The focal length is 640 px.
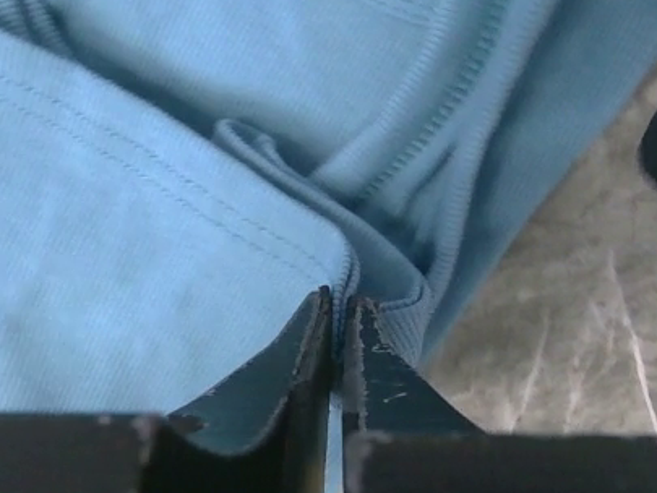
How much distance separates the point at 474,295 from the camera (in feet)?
0.608

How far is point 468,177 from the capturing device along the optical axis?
0.156 metres

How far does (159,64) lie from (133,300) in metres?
0.063

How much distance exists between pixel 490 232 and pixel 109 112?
0.102 m

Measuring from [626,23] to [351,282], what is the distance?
0.089 m

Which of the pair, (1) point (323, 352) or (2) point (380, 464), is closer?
(2) point (380, 464)

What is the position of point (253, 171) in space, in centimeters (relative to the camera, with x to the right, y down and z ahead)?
(-1.8, -1.9, 15.7)

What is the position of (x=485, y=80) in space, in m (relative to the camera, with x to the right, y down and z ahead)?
(0.039, -0.041, 0.152)

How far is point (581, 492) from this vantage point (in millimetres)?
31

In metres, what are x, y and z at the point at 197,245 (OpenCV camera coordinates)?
(-0.033, 0.000, 0.164)

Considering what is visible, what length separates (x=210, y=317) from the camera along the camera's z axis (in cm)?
17.2

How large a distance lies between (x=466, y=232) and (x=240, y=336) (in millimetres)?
67

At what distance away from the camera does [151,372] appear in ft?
0.594

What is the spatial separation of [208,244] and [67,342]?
0.050 meters

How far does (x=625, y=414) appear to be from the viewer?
0.191 m

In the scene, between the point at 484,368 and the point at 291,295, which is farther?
the point at 484,368

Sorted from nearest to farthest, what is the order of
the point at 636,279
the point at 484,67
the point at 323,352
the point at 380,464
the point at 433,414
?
the point at 380,464, the point at 433,414, the point at 323,352, the point at 484,67, the point at 636,279

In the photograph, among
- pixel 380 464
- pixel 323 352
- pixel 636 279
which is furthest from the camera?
pixel 636 279

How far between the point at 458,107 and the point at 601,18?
0.039 meters

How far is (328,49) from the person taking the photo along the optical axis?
0.164 metres

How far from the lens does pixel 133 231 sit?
0.541 ft

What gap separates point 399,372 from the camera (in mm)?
97

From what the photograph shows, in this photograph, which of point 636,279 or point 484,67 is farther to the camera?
point 636,279
